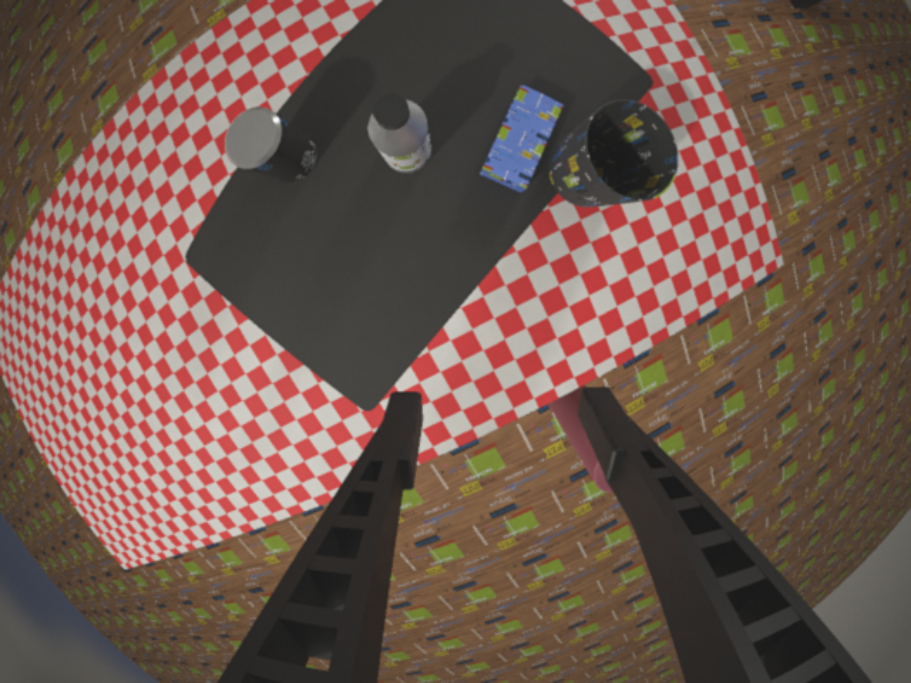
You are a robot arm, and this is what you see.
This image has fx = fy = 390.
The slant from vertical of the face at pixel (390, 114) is 90 degrees.
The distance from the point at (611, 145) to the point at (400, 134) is 27.3 centimeters.
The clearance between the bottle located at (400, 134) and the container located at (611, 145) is 14.3 centimeters.
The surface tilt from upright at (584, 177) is 1 degree.
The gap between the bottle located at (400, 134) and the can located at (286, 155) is 8.6 centimeters.
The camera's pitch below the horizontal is 75 degrees.
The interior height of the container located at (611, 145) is 13.8 centimeters.
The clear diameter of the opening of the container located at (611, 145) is 9.8 centimeters.
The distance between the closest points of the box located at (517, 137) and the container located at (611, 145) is 1.5 centimeters.
